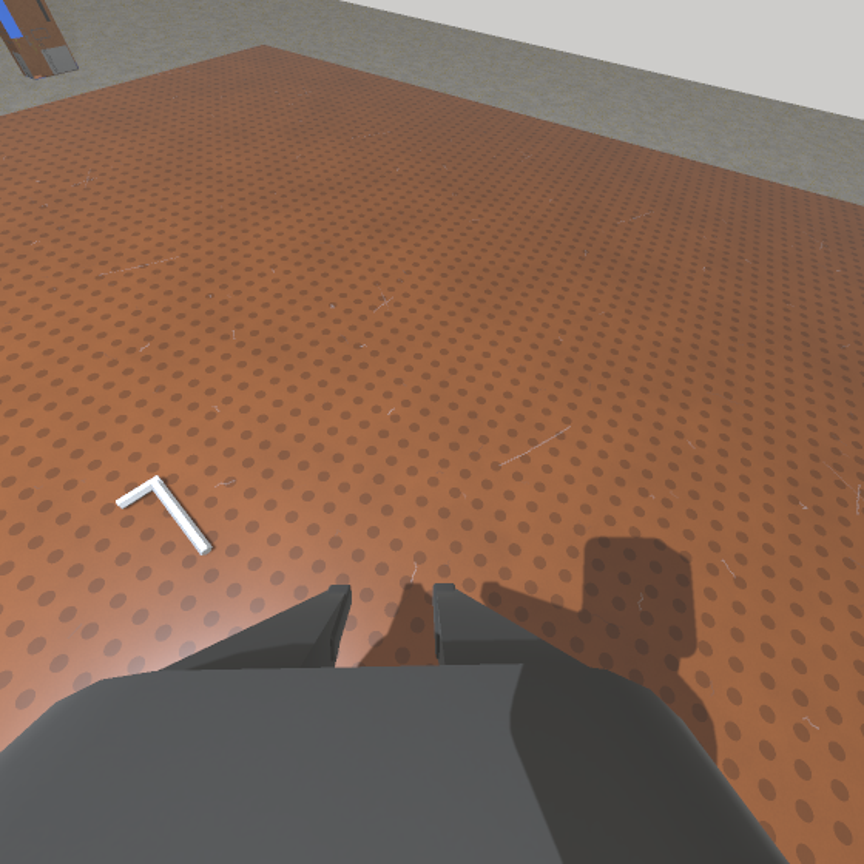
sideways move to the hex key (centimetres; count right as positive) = -11.5
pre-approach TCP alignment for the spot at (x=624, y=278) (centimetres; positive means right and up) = [19.0, 15.4]
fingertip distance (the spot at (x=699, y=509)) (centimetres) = 19.0
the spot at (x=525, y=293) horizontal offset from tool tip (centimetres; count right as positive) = 9.6
